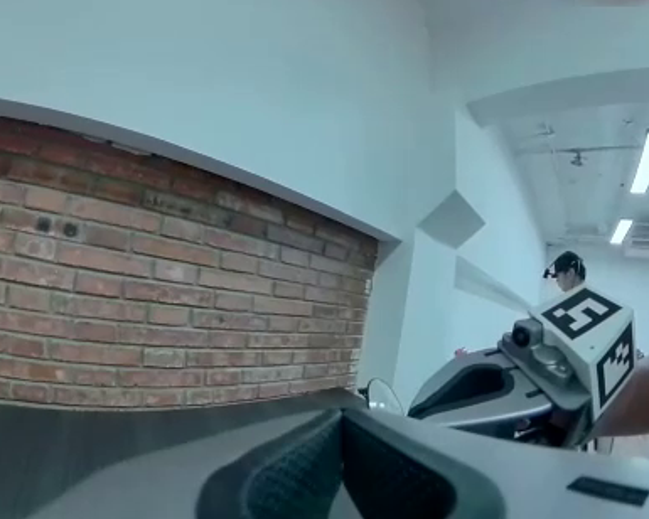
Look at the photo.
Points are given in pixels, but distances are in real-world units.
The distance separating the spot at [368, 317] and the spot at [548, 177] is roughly three hundred forty centimetres.
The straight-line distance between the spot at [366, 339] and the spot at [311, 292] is thirty-seven centimetres.
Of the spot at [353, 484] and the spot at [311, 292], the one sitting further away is the spot at [311, 292].
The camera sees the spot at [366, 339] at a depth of one hundred seven centimetres.
